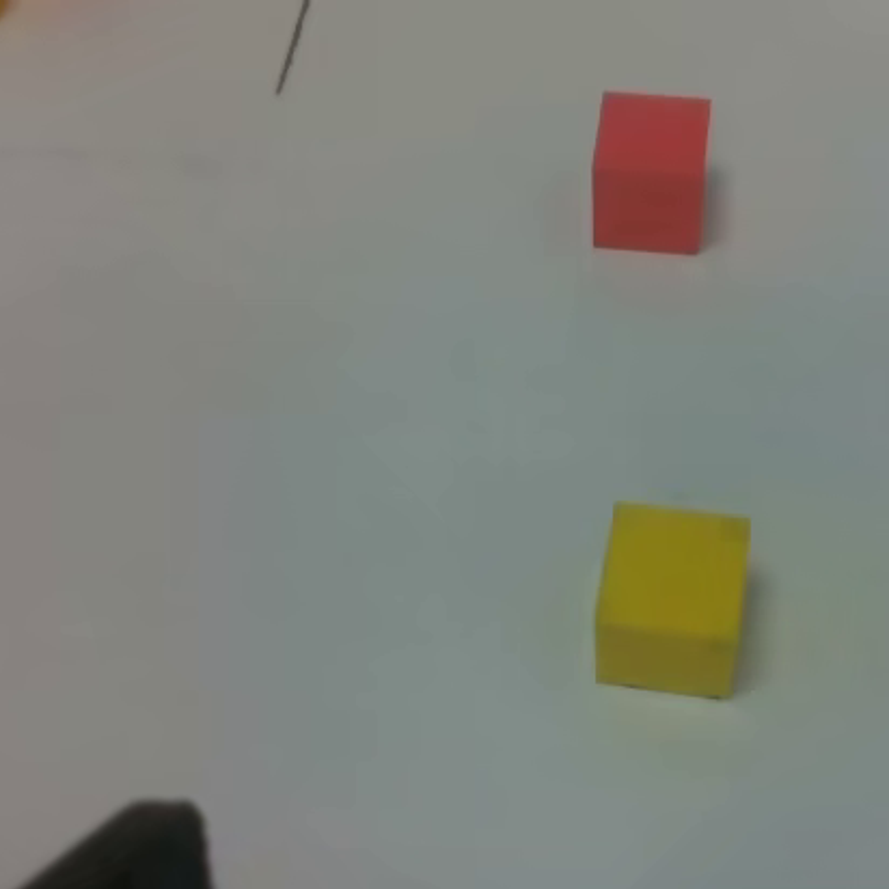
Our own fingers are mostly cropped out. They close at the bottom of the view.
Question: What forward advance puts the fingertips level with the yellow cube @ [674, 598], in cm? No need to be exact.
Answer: 23

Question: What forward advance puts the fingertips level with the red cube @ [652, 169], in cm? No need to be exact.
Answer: 38

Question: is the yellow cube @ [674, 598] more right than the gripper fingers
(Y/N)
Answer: Y

